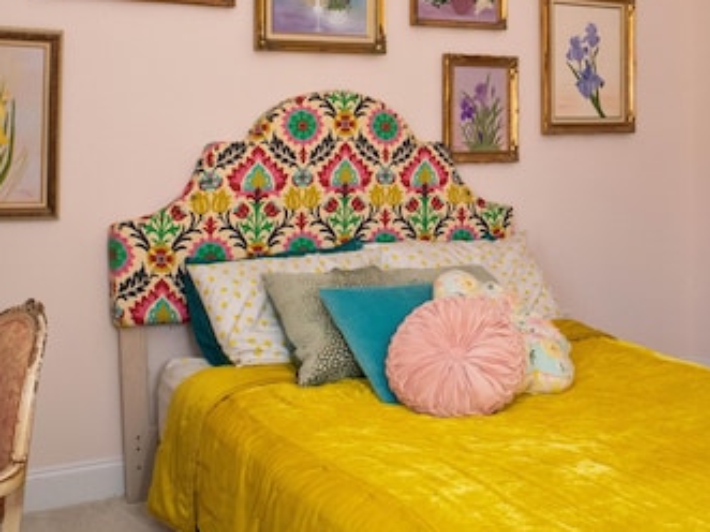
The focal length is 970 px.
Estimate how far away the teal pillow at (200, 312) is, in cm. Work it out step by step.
Endpoints: (181, 273), (223, 365)
Physical span ≈ 32.2 cm
Span in the image = sqrt((223 - 181)^2 + (365 - 273)^2) = 101 px
Depth = focal length * physical span / span in the image = 970 * 32.2 / 101 = 309.2 cm
